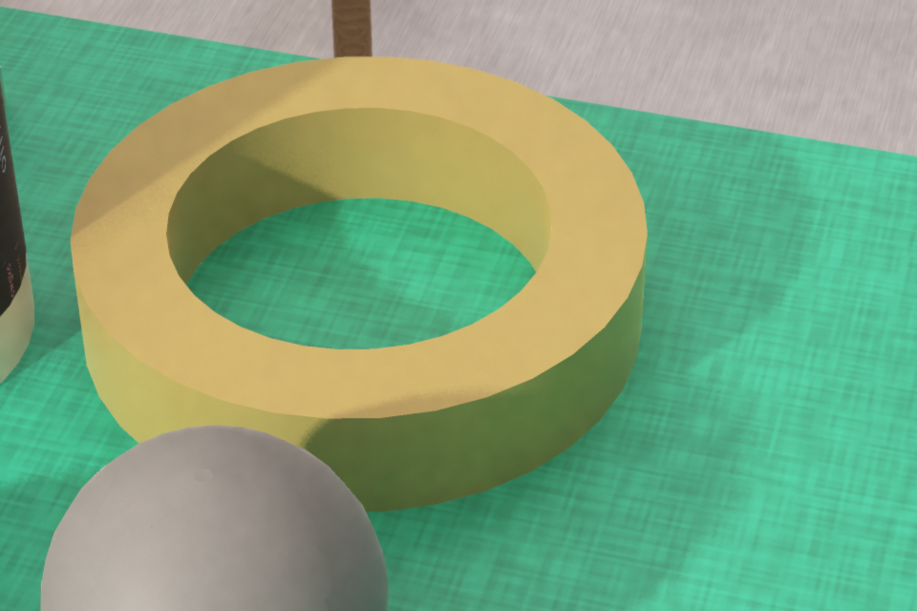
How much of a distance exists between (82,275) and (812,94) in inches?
57.42

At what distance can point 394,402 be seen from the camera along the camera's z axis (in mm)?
444

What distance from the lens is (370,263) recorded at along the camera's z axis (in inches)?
20.15

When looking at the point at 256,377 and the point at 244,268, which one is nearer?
the point at 256,377

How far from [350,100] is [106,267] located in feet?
0.232

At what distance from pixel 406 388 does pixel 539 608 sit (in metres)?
0.047

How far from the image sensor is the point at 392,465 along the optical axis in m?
0.449

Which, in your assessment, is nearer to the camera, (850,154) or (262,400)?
(262,400)

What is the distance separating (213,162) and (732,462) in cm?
12.3

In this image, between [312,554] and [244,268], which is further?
[244,268]

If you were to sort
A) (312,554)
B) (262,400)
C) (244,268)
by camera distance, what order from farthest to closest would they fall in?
1. (244,268)
2. (262,400)
3. (312,554)

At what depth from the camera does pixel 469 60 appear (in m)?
1.916

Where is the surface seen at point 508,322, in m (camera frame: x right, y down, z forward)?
(0.009, 0.003, 0.461)

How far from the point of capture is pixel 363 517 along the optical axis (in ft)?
1.305

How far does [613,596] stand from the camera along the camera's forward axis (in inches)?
17.35

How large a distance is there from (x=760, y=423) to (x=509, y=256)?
0.070 metres

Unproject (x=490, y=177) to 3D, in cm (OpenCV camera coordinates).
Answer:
(0.7, -2.7, 51.1)

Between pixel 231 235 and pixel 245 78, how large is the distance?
0.034 m

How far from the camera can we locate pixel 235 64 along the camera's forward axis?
56.6 cm

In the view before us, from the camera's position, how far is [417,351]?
455mm

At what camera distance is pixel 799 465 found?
0.466 metres

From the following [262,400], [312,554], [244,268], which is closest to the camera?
[312,554]

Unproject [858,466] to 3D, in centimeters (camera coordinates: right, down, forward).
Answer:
(7.6, 3.1, 46.5)
